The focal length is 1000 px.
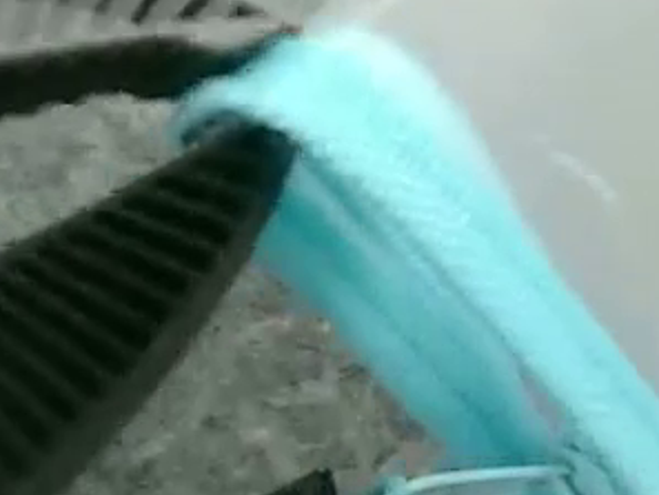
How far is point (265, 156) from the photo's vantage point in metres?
0.145

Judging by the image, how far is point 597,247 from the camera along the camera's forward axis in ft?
0.703

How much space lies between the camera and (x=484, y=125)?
208 millimetres

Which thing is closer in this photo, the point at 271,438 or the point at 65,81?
the point at 65,81

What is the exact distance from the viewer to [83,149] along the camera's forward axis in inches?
8.45

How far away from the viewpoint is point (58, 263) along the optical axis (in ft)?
0.389

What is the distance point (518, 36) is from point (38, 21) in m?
0.112

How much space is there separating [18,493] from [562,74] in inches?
5.95

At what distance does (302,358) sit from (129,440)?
1.54 inches

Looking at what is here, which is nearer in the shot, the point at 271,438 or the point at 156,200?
the point at 156,200

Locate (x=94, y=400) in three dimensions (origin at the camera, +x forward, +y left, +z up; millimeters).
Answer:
(113, 26, -17)

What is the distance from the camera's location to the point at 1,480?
0.103 meters

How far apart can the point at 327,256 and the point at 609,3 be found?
101 mm

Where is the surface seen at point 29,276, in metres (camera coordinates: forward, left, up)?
(0.115, 0.033, -0.003)

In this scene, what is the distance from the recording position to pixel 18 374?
10.9 centimetres

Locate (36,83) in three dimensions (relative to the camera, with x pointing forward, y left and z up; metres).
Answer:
(0.130, 0.035, 0.020)

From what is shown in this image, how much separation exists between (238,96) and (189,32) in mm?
11

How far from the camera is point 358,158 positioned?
13.7cm

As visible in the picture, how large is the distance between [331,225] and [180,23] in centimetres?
3.6

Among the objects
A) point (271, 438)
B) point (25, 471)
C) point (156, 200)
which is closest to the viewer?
point (25, 471)

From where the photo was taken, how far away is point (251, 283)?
21.2 cm

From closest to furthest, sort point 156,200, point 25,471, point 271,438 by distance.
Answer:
point 25,471
point 156,200
point 271,438

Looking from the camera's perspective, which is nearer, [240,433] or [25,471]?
[25,471]
